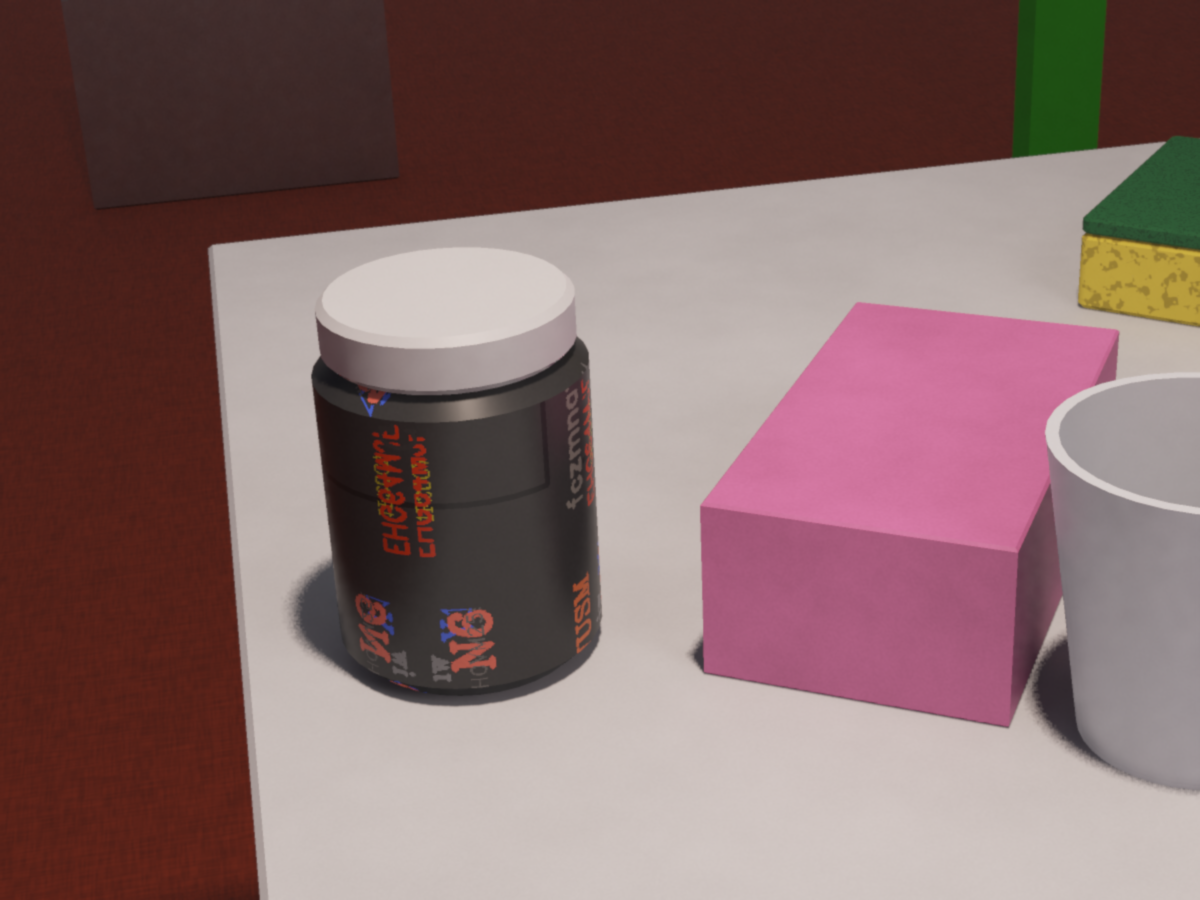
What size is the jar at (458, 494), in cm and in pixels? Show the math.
Real size ≈ 11.6 cm
Edges: (442, 248), (471, 694)
Size in the image = √((471 - 442)² + (694 - 248)²) = 447 px
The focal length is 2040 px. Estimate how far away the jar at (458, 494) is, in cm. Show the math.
Distance = focal length · real size / size in the image = 2040 · 11.6 / 447 = 52.9 cm
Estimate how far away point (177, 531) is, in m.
1.99
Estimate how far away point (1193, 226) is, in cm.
71.5
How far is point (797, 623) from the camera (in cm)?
51.3
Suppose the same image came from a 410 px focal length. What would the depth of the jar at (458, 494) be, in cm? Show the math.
Distance = focal length · real size / size in the image = 410 · 11.6 / 447 = 10.6 cm
